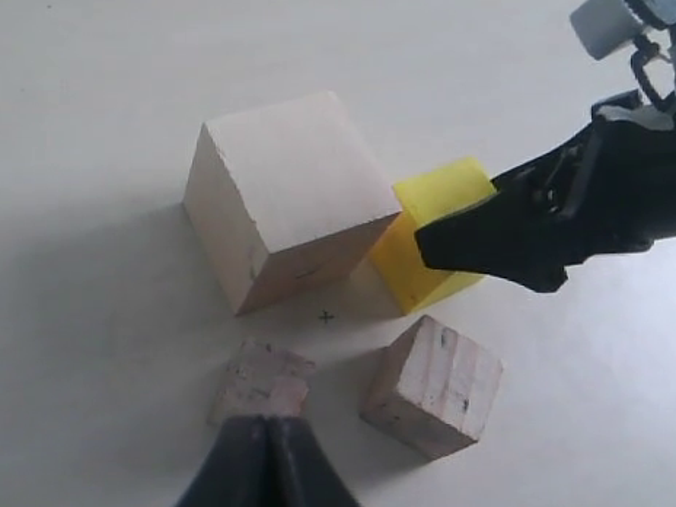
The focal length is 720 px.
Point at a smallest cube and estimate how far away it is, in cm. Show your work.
Pixel: (434, 388)
Edges: (405, 443), (464, 337)
Apparent size = sqrt((464 - 405)^2 + (443 - 337)^2) = 121 px
Real size: about 6.6 cm
Depth = focal length * real size / apparent size = 720 * 6.6 / 121 = 39.3 cm
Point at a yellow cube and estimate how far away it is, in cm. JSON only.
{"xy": [431, 195], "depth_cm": 40.0}
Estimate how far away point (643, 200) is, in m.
0.300
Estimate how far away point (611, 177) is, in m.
0.306
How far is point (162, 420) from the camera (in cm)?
37.3
